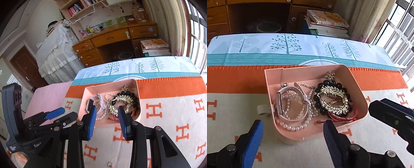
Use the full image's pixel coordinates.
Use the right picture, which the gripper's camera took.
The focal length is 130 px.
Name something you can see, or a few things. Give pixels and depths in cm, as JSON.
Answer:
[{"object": "tray", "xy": [359, 89], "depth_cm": 25.3}]

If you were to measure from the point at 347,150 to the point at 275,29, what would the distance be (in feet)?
4.035

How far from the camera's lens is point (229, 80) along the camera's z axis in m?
0.241

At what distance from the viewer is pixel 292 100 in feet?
0.817

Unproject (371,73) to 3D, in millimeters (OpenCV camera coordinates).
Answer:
(188, -31, 366)

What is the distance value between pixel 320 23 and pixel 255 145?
0.756 m

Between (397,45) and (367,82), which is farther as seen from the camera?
(397,45)

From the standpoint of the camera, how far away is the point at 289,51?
1.102 ft

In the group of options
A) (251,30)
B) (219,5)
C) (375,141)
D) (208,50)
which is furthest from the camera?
(251,30)

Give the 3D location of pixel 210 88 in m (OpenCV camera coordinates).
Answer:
(-0.212, 0.009, 0.217)

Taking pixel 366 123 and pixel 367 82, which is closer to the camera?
pixel 366 123

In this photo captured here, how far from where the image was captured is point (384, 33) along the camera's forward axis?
0.816 meters

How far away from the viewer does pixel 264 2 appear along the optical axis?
77.4 centimetres

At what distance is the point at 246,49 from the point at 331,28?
2.019 feet

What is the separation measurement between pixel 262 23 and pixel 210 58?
1050 millimetres

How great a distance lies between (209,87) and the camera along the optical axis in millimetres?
217

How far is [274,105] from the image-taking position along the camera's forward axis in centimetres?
22.0

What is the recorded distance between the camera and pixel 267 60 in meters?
0.300
